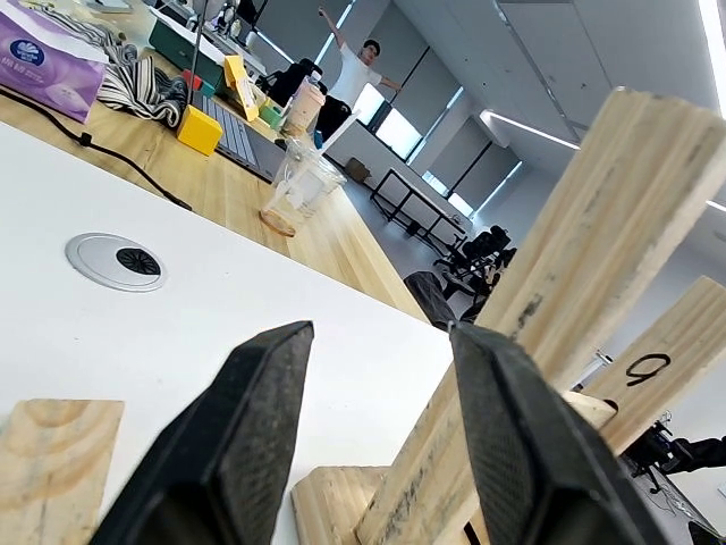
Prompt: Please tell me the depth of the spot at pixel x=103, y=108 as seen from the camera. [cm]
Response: 44.4 centimetres

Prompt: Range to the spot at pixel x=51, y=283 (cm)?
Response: 19.6 centimetres

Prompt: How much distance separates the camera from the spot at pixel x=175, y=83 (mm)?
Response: 584 millimetres

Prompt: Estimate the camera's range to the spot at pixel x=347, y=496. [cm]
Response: 18.3 centimetres

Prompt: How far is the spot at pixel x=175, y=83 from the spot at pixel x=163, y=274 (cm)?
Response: 50.6 centimetres

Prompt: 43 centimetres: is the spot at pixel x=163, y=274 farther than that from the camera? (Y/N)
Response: N

